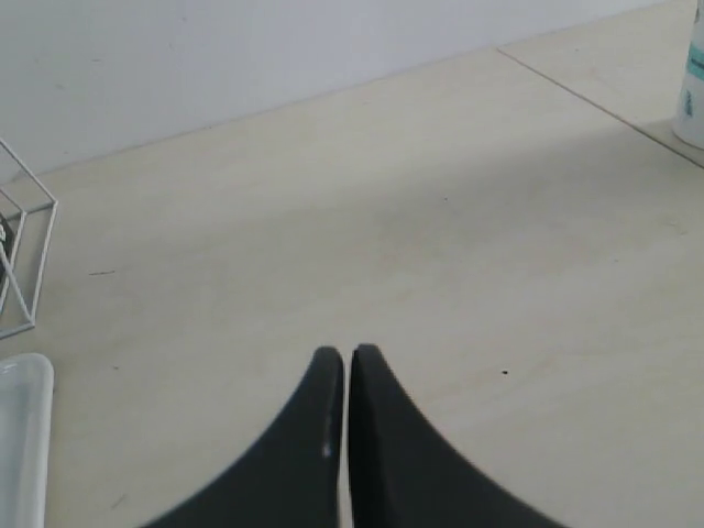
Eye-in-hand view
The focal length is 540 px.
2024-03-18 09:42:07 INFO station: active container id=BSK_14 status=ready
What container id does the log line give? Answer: The container id is BSK_14.
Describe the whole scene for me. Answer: A black two-fingered gripper points out over a pale, mostly bare tabletop with a few small dark marks and a seam running across it. On the left are part of a thin wire frame and the edge of a whitish tray, and a white object with a teal band is cut off at the upper right. A plain, light-coloured wall or panel runs along the back.
what depth is the white bottle located at (693, 88) at Answer: 426 mm.
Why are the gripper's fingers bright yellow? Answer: They aren't yellow; they're black.
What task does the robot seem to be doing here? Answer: Unclear; the gripper isn't holding anything.
quick check: the spot at pixel (523, 41) or the spot at pixel (139, 50) closer to cam? Answer: The spot at pixel (139, 50).
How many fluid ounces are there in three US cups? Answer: Three US cups hold 24 US fluid ounces.
